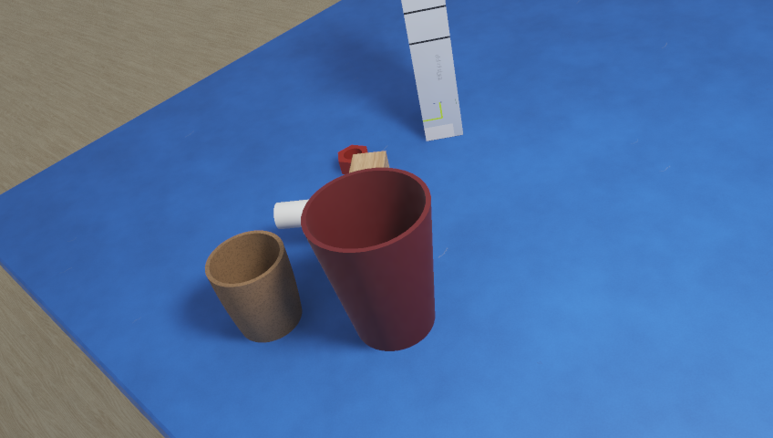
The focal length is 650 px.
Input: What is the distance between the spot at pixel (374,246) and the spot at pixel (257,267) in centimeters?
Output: 13.9
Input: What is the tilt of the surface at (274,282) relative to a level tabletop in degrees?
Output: 89
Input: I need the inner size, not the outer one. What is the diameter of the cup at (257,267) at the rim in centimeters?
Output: 4.6
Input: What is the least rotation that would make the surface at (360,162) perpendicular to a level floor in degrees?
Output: 90
